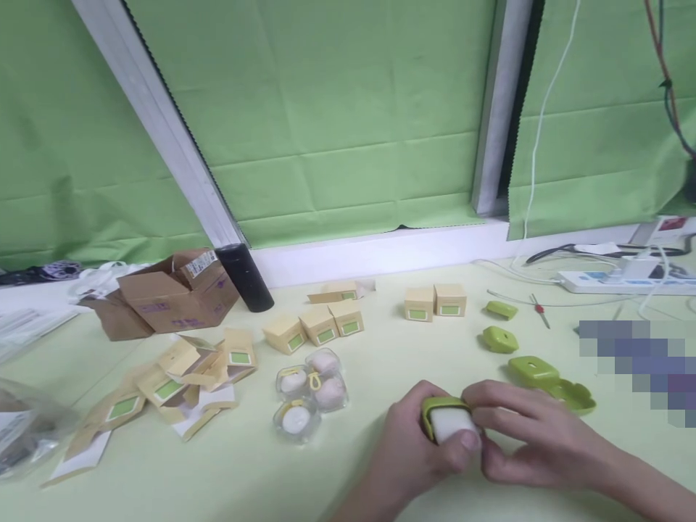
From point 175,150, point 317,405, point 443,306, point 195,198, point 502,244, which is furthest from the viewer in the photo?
point 502,244

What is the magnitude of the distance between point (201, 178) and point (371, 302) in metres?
0.576

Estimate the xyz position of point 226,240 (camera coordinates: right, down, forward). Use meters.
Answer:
(-0.351, -0.077, 0.653)

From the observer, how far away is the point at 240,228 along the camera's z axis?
2.185 feet

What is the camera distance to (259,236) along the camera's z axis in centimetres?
67.9

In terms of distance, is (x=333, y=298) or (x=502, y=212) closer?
(x=333, y=298)

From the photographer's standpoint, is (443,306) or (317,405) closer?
(317,405)

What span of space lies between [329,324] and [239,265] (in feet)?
0.840

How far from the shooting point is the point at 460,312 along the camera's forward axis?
0.463 metres

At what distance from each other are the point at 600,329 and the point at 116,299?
90.6 centimetres

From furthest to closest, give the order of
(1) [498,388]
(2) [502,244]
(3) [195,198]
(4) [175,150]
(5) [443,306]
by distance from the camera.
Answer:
(2) [502,244] → (3) [195,198] → (4) [175,150] → (5) [443,306] → (1) [498,388]

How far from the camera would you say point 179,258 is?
1.980 feet

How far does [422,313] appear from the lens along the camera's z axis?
0.460 metres

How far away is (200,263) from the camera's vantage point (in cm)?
51.2

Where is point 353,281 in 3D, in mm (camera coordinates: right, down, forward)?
(13, 69, 583)

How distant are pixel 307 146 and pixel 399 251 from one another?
42.1 cm

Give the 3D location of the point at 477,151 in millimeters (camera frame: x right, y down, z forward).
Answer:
(336, -379, 613)

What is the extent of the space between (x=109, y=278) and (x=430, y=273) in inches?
31.25

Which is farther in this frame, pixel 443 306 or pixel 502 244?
pixel 502 244

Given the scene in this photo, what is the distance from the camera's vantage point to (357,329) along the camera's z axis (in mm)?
457

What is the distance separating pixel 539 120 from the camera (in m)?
0.492

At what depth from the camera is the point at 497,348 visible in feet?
1.225

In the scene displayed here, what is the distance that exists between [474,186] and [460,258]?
27.0 cm
